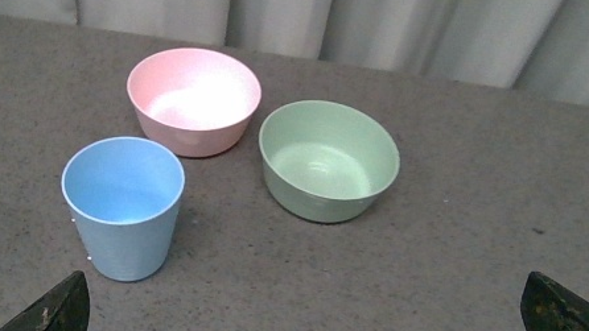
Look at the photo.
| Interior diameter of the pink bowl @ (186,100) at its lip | 11.6 centimetres |
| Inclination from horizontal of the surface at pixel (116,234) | 81 deg |
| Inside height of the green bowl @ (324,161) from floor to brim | 4.4 centimetres |
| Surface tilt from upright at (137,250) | 9 deg |
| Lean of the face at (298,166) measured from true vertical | 82 deg |
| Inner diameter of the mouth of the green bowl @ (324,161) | 11.2 centimetres |
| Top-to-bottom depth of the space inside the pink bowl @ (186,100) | 4.3 centimetres |
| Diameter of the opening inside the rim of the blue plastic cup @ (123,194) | 7.4 centimetres |
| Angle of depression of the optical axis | 43 deg |
